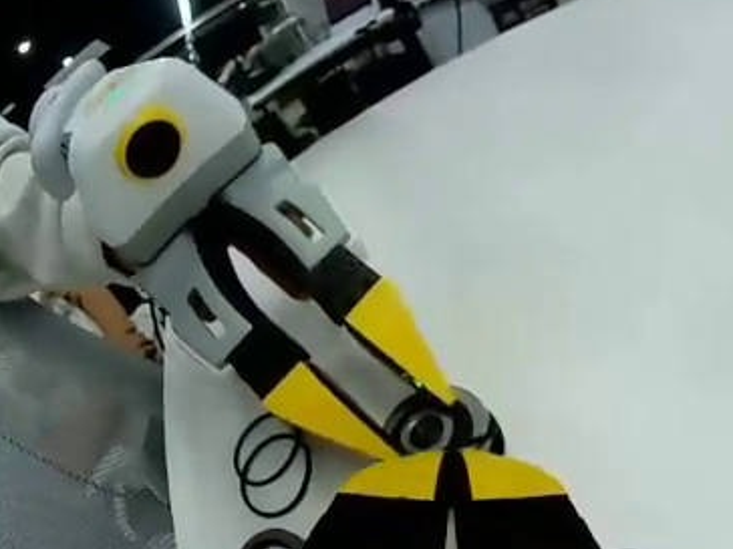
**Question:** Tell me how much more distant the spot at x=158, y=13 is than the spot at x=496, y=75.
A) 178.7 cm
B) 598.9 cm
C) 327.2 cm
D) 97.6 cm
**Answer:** C)

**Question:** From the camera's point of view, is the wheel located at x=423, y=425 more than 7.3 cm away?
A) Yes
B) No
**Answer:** A)

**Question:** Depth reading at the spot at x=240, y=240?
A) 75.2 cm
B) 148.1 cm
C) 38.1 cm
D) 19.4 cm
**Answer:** D)

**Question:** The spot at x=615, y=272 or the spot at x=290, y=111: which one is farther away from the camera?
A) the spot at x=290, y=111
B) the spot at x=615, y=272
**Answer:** A)

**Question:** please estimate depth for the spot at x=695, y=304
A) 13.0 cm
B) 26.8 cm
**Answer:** A)

